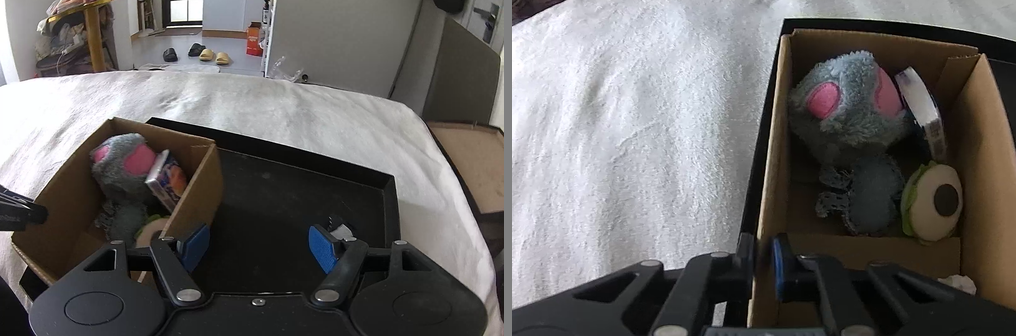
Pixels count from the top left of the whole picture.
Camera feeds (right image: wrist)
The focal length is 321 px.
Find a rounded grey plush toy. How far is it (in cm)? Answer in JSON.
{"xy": [848, 110], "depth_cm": 17.8}
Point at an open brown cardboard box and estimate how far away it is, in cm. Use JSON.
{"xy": [996, 179], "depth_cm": 15.9}
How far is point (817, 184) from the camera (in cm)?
23.7
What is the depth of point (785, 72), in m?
0.193
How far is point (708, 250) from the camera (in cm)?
23.9
